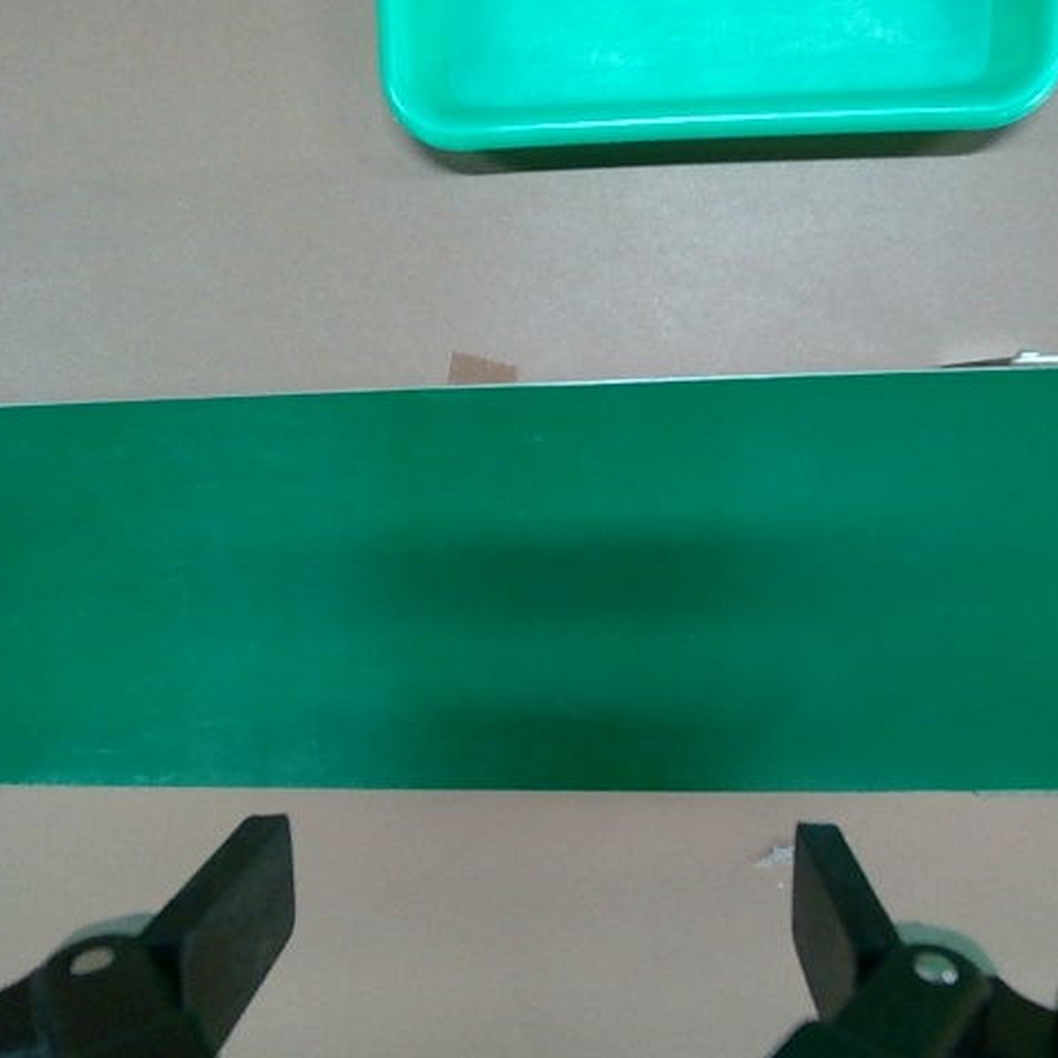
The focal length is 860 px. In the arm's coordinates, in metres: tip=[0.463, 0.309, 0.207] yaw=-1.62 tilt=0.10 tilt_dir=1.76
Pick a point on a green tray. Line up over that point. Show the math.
Green tray: at (481, 76)
Going straight down, the gripper lands at: (613, 643)
Gap right in the picture ≈ -0.057 m
Gap up in the picture ≈ 0.216 m
Picture right, in the arm's axes = (cos(yaw), sin(yaw)) = (cos(-1.62), sin(-1.62)) = (-0.049, -0.999)
Picture up, in the arm's axes = (-sin(yaw), cos(yaw)) = (0.999, -0.049)
Move = gap right * picture right + gap up * picture up = -0.057 * (-0.049, -0.999) + 0.216 * (0.999, -0.049) = (0.219, 0.046) m
New position = tip + move = (0.463, 0.309) + (0.219, 0.046) = (0.682, 0.355) m
Distance to move = sqrt(0.219^2 + 0.046^2) = 0.224 m
Lined up before moving (within 0.02 m)? 0.224 >= 0.02, so no
